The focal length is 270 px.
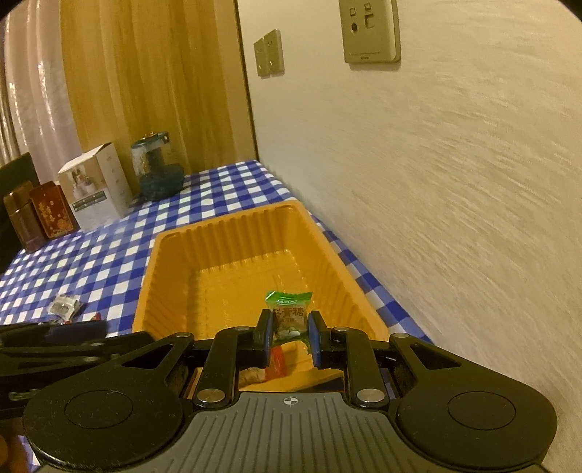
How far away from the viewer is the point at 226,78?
0.62 meters

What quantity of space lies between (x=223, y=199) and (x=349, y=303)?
43.2 centimetres

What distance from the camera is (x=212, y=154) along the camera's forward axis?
0.73m

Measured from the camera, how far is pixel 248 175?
0.67 m

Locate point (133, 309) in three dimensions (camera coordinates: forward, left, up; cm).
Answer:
(33.4, 22.1, -8.2)

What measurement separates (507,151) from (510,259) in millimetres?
72

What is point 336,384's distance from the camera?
224 millimetres

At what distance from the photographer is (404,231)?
255 mm

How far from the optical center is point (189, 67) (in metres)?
0.57

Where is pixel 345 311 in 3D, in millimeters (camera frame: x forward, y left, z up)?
(239, -51, -54)

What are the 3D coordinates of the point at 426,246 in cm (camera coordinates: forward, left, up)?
(22.8, -12.6, 0.4)

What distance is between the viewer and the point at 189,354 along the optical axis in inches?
3.21

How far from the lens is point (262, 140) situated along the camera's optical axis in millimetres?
698

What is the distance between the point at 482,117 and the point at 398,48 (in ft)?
0.32

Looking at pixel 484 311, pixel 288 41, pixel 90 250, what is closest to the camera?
pixel 484 311

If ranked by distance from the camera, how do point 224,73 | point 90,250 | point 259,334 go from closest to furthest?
point 259,334 < point 90,250 < point 224,73

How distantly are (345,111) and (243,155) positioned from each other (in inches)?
21.20

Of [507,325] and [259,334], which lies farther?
[507,325]

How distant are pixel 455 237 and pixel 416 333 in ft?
0.39

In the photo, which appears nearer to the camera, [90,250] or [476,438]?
[476,438]

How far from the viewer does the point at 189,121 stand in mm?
656

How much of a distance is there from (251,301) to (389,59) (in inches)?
11.76

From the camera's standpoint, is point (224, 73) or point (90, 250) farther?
point (224, 73)
